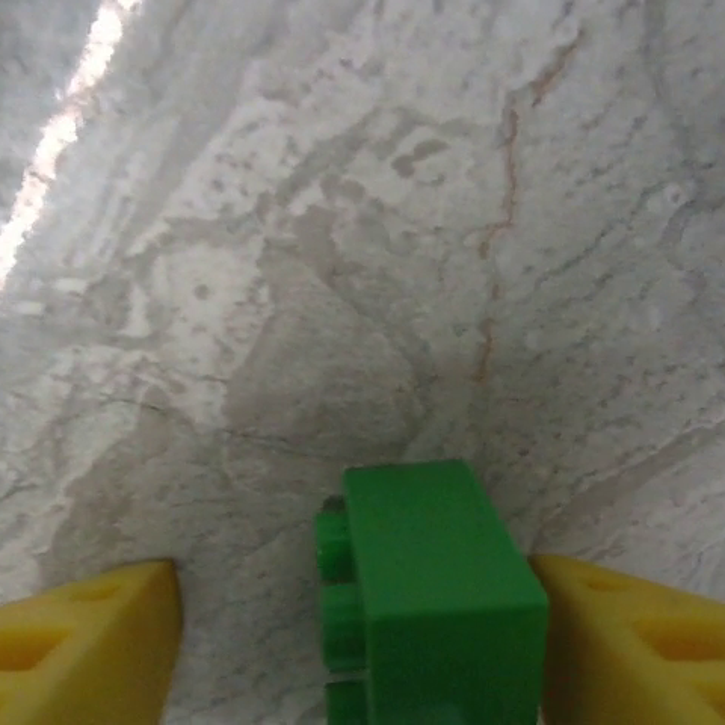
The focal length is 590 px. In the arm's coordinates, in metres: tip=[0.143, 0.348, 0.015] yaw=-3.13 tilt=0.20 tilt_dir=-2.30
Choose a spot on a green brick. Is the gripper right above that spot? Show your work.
Green brick: pixel (438, 606)
Where the gripper would land: (350, 586)
Error right in the picture: about 0.005 m
Error up in the picture: about 0.018 m, ignoring height (the point only appears below the landing spot because of the viewpoint)
Picture right, in the arm's axes = (cos(yaw), sin(yaw)) = (cos(-3.13), sin(-3.13)) = (-1.000, -0.012)
Picture up, in the arm's axes = (-sin(yaw), cos(yaw)) = (0.012, -1.000)
Move = error right * picture right + error up * picture up = 0.005 * (-1.000, -0.012) + 0.018 * (0.012, -1.000) = (-0.005, -0.018) m
Target = tip + move = (0.143, 0.348) + (-0.005, -0.018) = (0.138, 0.330) m
Distance to move = sqrt((-0.005)^2 + (-0.018)^2) = 0.019 m
Lined up (within 0.02 m)? 0.019 < 0.02, so yes
